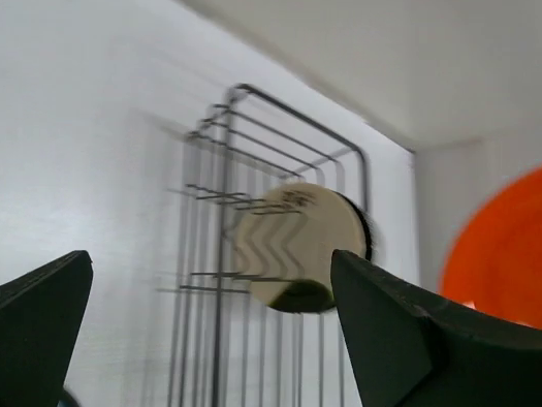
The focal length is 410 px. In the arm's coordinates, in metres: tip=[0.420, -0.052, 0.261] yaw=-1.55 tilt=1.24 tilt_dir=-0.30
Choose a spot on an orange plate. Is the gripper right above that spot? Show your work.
Orange plate: pixel (497, 271)
Going straight down, the gripper lands at: (12, 286)
Offset right in the picture ~ 0.165 m
Offset up in the picture ~ 0.001 m
Picture right, in the arm's axes = (cos(yaw), sin(yaw)) = (cos(-1.55), sin(-1.55)) = (0.021, -1.000)
Picture up, in the arm's axes = (-sin(yaw), cos(yaw)) = (1.000, 0.021)
Move = offset right * picture right + offset up * picture up = 0.165 * (0.021, -1.000) + 0.001 * (1.000, 0.021) = (0.004, -0.165) m
Goal = tip + move = (0.420, -0.052) + (0.004, -0.165) = (0.424, -0.217) m
Length of the move = sqrt(0.004**2 + (-0.165)**2) = 0.165 m
Lined up (within 0.02 m)? 0.165 >= 0.02, so no
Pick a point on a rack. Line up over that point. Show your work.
Rack: pixel (252, 389)
Going straight down, the gripper lands at: (12, 286)
Offset right in the picture ~ 0.285 m
Offset up in the picture ~ -0.116 m
Picture right, in the arm's axes = (cos(yaw), sin(yaw)) = (cos(-1.55), sin(-1.55)) = (0.021, -1.000)
Picture up, in the arm's axes = (-sin(yaw), cos(yaw)) = (1.000, 0.021)
Move = offset right * picture right + offset up * picture up = 0.285 * (0.021, -1.000) + (-0.116) * (1.000, 0.021) = (-0.110, -0.287) m
Goal = tip + move = (0.420, -0.052) + (-0.110, -0.287) = (0.310, -0.339) m
Length of the move = sqrt((-0.110)**2 + (-0.287)**2) = 0.307 m
Already lined up (within 0.02 m)? 0.307 >= 0.02, so no
